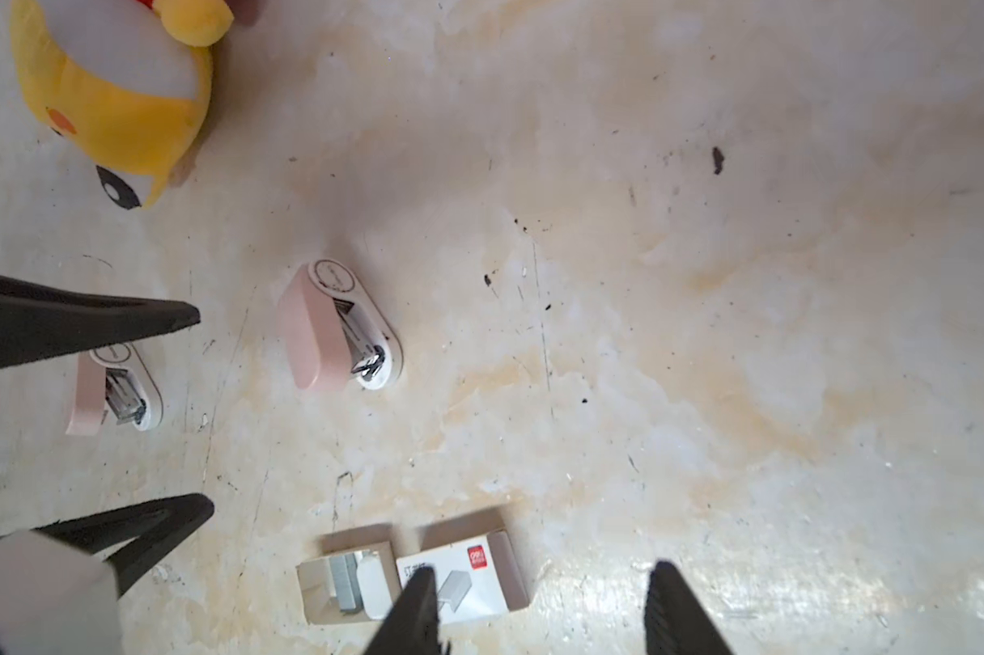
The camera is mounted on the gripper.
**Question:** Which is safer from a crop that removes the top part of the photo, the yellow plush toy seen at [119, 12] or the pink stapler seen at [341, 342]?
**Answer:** The pink stapler

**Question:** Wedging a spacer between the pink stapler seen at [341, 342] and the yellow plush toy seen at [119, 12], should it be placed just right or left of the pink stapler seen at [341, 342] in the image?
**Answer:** Left

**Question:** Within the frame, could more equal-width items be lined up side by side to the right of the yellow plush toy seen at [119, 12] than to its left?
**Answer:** Yes

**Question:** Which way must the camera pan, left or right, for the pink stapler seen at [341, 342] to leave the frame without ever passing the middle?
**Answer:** Right

